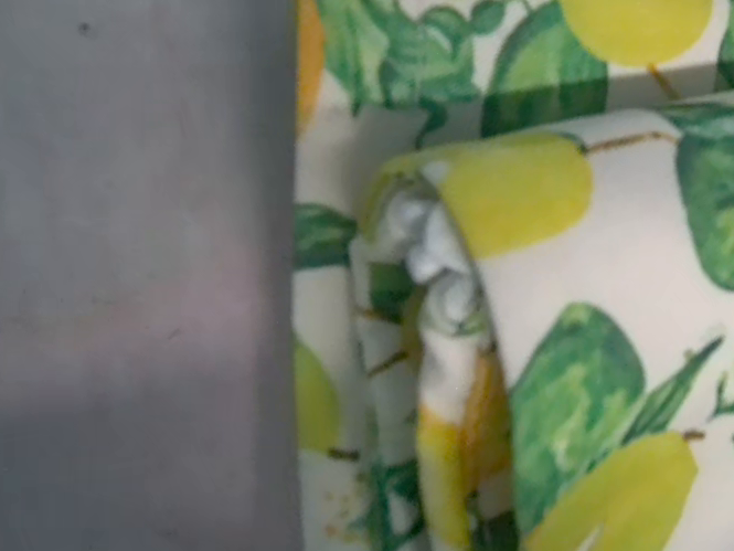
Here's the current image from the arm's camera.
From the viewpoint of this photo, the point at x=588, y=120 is 3.5 inches away.
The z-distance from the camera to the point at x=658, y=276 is 3.2 inches.
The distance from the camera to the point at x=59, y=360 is 4.1 inches.
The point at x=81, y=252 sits 4.2 inches from the camera.
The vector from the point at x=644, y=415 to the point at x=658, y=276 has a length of 0.6 inches.
